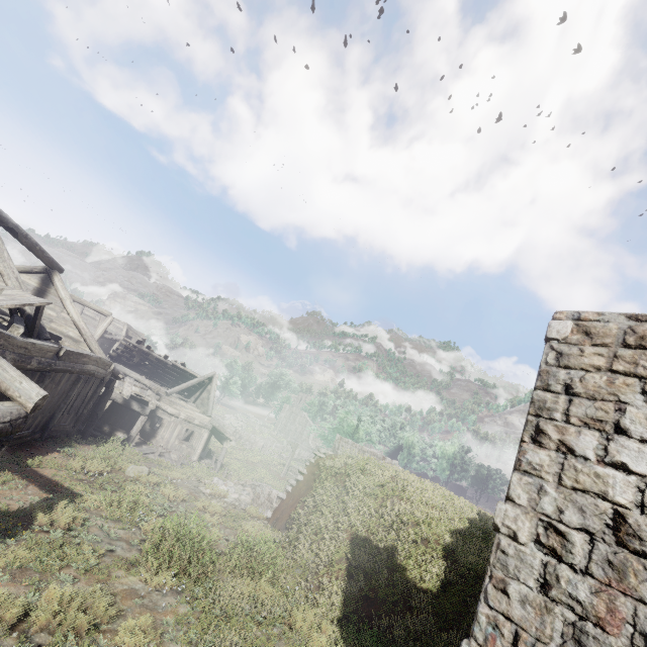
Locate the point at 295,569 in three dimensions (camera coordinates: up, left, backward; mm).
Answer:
(-6563, 741, -8625)

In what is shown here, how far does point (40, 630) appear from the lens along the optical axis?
4582 mm

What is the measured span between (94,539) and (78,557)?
1.08 metres

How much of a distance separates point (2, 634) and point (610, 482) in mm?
7594

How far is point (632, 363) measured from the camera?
3475 mm

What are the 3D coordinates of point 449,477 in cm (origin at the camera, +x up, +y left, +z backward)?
(-2508, -2047, -5262)

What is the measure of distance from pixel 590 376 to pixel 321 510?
888 cm

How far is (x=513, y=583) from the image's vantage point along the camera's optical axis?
10.3ft

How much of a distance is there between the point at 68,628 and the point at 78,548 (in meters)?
2.55

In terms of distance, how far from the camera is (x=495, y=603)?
3.16 metres

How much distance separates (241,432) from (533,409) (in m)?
41.3

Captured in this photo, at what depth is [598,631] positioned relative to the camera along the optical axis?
8.79 feet

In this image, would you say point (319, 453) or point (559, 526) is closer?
point (559, 526)

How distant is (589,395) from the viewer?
3.56 meters

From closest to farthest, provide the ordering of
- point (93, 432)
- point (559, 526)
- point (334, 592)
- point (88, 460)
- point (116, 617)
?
point (559, 526) → point (116, 617) → point (334, 592) → point (88, 460) → point (93, 432)

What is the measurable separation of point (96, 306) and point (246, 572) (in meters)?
23.3

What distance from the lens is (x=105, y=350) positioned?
119 feet

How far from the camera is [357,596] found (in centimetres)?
753

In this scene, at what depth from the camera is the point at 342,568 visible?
824cm

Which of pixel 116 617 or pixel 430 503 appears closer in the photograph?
pixel 116 617

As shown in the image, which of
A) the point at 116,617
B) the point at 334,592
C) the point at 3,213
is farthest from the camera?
the point at 3,213

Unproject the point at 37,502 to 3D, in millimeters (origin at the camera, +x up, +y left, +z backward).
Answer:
(-4238, 6745, -7641)
